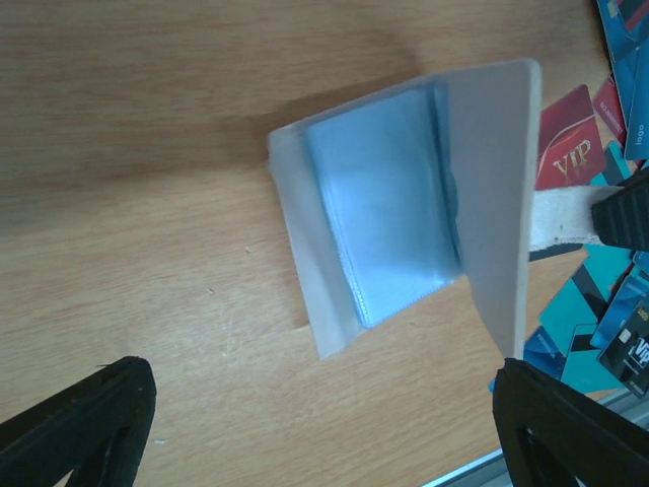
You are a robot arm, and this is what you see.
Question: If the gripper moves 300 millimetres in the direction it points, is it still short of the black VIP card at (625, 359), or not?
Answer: no

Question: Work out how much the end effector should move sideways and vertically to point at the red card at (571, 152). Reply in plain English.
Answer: You'd go 140 millimetres to the right and 19 millimetres up.

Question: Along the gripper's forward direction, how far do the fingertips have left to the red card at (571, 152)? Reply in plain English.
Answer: Estimated 155 millimetres.

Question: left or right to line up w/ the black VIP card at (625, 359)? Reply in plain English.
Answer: From what I can see, right.

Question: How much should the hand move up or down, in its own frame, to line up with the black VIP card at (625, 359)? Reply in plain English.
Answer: The up/down move of the end effector in its own frame that lines it up with the black VIP card at (625, 359) is 135 millimetres down.

